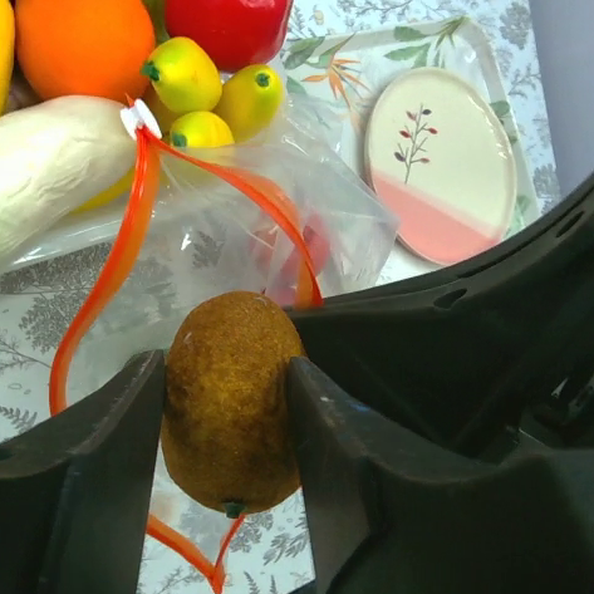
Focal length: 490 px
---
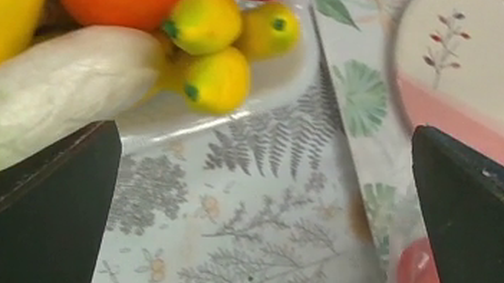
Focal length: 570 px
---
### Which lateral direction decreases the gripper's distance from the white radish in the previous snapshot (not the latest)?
left

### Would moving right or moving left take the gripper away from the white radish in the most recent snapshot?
right

